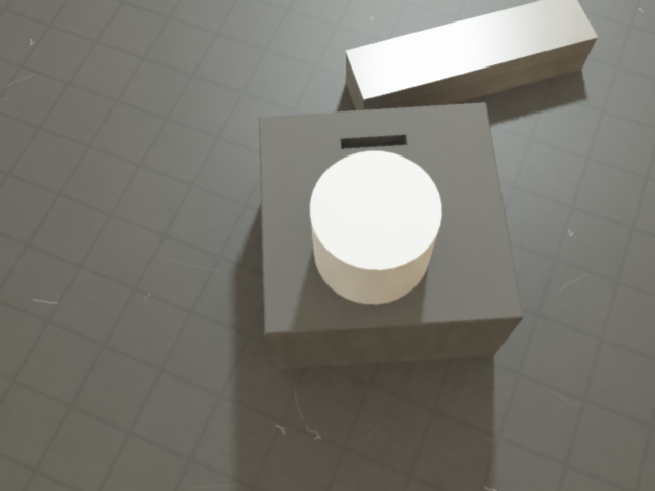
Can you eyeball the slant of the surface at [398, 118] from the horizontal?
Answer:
roughly 0°
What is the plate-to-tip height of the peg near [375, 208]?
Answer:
roughly 3.1 cm
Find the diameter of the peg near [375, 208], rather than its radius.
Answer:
roughly 3.8 cm
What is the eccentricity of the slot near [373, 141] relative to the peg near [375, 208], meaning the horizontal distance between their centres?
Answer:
roughly 4.1 cm
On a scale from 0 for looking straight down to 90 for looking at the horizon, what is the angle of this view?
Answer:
roughly 23°
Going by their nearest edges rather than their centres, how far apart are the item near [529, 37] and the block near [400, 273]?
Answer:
roughly 2.2 cm
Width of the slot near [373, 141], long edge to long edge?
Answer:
roughly 0.4 cm
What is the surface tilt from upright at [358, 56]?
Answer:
roughly 90°
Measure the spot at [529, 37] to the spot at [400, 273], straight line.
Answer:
roughly 14.7 cm
